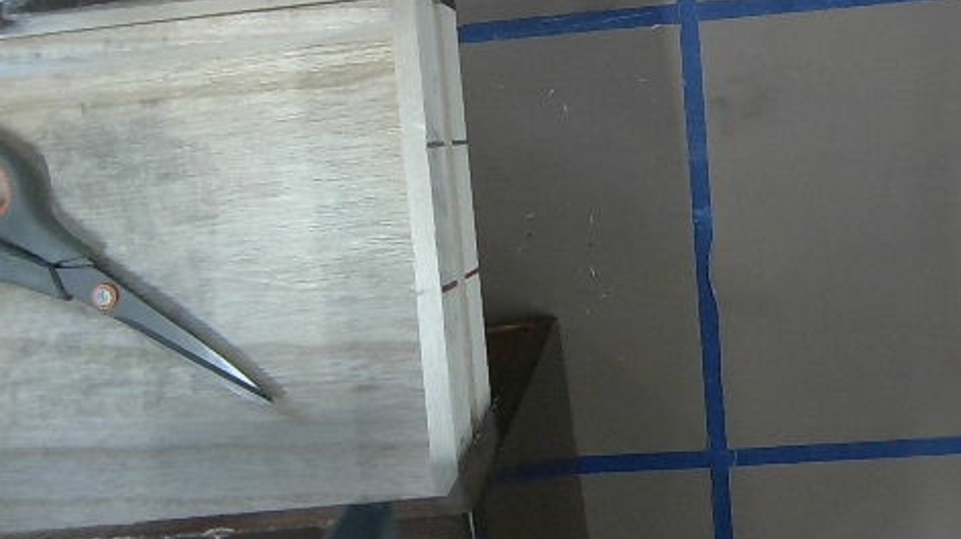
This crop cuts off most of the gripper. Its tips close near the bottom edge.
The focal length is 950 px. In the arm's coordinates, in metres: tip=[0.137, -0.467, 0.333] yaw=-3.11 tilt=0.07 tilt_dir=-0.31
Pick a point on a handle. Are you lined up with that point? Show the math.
Handle: at (21, 220)
Going straight down, the gripper lands at: (680, 235)
Error right in the image: about -0.267 m
Error up in the image: about 0.026 m
Image right, in the arm's axes = (cos(yaw), sin(yaw)) = (cos(-3.11), sin(-3.11)) = (-1.000, -0.032)
Image up, in the arm's axes = (-sin(yaw), cos(yaw)) = (0.032, -1.000)
Move = error right * image right + error up * image up = -0.267 * (-1.000, -0.032) + 0.026 * (0.032, -1.000) = (0.268, -0.017) m
New position = tip + move = (0.137, -0.467) + (0.268, -0.017) = (0.405, -0.484) m
Distance to move = sqrt(0.268^2 + (-0.017)^2) = 0.269 m
Lined up (within 0.02 m)? 0.269 >= 0.02, so no
